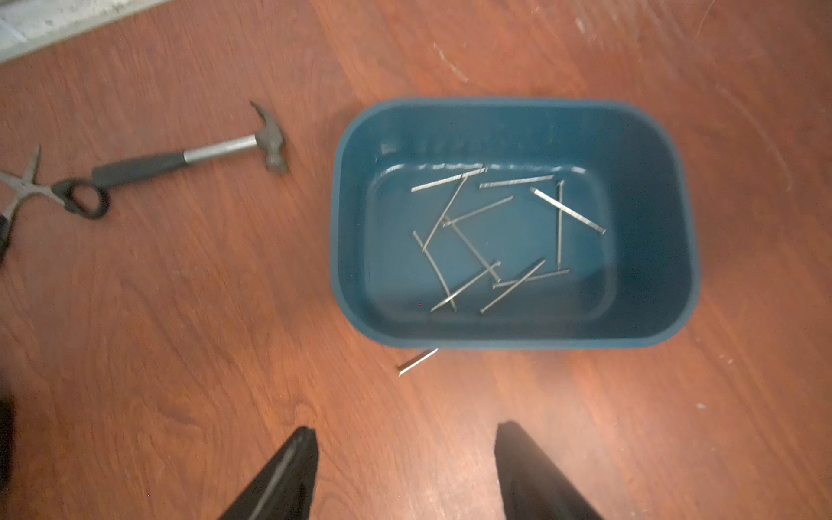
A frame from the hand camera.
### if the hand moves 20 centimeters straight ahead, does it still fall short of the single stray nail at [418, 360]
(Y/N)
N.

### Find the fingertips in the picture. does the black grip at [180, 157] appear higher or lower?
Higher.

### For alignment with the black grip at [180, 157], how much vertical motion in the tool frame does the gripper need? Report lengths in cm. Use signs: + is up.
5.0

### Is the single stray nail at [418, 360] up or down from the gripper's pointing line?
down

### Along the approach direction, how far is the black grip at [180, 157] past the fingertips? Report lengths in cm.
21.3

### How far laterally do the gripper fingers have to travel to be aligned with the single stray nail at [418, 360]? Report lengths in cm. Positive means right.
0.6

